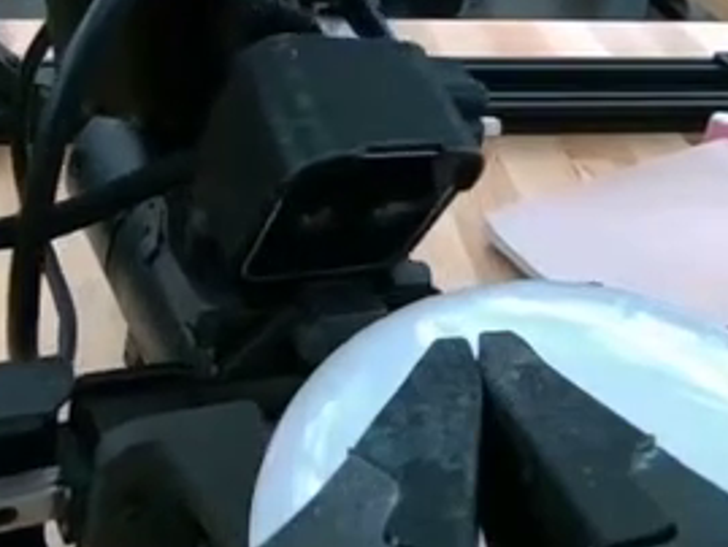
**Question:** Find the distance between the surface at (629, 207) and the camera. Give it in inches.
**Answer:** 15.9 inches

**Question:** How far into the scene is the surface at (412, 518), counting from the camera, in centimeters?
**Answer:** 6.4 centimeters

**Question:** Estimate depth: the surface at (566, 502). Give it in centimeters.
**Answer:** 6.7 centimeters

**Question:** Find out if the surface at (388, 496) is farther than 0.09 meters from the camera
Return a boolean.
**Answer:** False

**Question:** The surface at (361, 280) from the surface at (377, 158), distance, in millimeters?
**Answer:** 42 millimeters

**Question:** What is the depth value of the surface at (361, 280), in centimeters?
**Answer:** 20.7 centimeters

